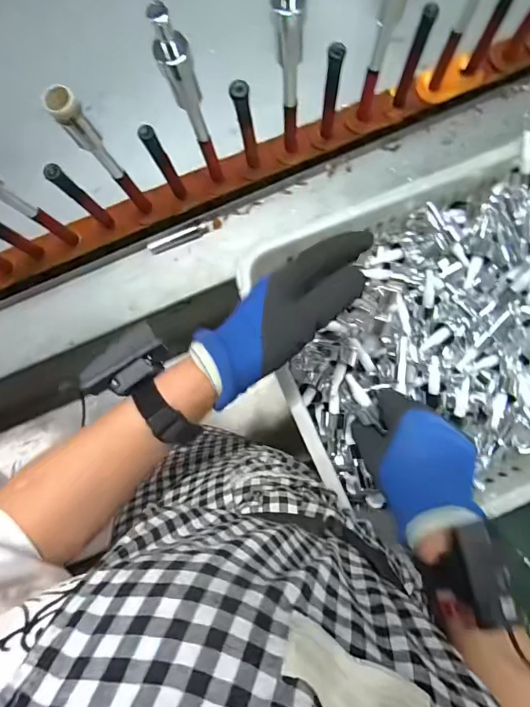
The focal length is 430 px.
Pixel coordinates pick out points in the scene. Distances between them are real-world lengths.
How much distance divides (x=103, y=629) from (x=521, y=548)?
1.510 metres

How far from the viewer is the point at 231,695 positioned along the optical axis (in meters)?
0.158

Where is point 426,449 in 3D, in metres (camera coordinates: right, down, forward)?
(0.149, 0.089, 0.398)

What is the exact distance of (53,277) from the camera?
59.3 centimetres

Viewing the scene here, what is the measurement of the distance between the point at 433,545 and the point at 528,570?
127.1cm

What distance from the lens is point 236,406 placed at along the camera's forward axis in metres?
0.880

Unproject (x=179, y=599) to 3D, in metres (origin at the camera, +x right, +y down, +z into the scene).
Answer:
(-0.035, 0.102, 0.181)

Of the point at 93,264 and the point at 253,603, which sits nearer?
the point at 253,603

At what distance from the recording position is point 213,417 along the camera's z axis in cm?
87.3

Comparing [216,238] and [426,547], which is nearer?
[426,547]

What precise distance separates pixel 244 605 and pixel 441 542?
225 mm

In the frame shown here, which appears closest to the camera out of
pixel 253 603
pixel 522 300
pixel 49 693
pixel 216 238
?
pixel 49 693

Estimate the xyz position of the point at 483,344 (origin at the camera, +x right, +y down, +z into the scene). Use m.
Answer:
(0.253, -0.010, 0.494)

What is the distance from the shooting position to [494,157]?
464mm

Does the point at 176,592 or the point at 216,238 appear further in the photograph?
the point at 216,238

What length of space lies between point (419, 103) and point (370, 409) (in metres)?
0.415

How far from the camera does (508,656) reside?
309mm

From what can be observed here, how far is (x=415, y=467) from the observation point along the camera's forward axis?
399 mm

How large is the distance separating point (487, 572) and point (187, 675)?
241 mm

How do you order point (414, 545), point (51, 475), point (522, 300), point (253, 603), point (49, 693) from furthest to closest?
point (522, 300), point (414, 545), point (51, 475), point (253, 603), point (49, 693)

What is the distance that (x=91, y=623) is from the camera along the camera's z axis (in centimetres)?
17.8

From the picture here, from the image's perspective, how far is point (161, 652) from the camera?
0.164 m

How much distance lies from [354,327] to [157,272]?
10.90 inches
